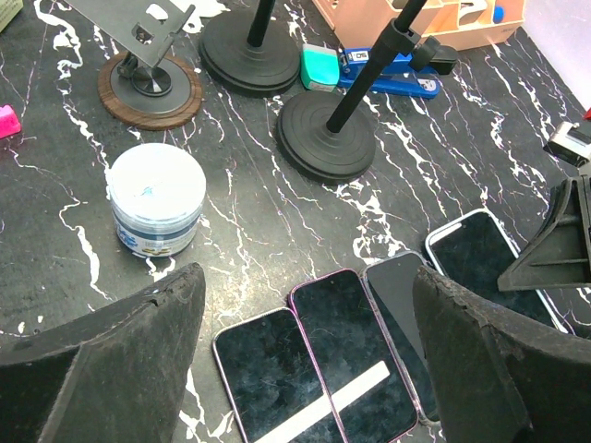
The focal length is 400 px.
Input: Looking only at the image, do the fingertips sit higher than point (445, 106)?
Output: No.
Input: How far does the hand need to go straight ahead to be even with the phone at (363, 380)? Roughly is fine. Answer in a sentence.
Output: Projected onto the approach axis, the distance from the fingertips to the phone at (363, 380) comes to 31 mm.
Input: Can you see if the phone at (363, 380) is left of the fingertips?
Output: no
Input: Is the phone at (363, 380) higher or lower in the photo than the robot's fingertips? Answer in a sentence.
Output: The phone at (363, 380) is lower in the photo.
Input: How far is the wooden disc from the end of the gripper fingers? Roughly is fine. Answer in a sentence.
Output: Right now, the wooden disc is 282 mm from the gripper tips.
